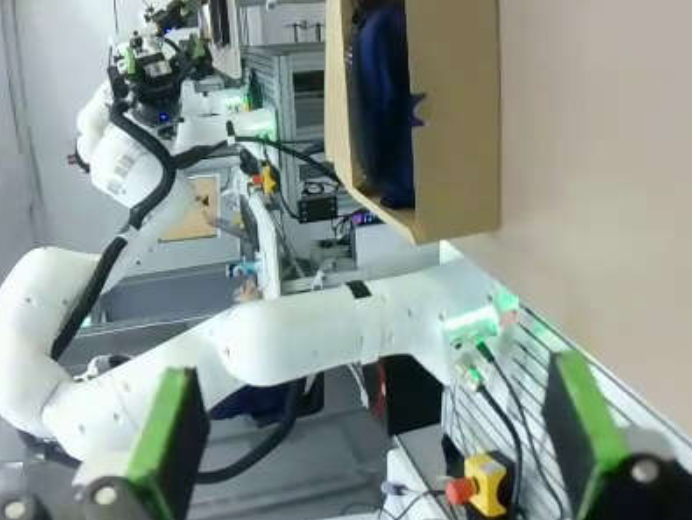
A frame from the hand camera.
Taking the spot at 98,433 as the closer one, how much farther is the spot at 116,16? By about 151.7 in.
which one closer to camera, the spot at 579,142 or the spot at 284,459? It's the spot at 579,142.
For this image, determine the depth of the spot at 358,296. The depth is 33.6 in.
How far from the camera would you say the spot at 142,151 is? The depth is 36.8 in.
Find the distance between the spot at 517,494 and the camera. Somewhere near 35.0 in.
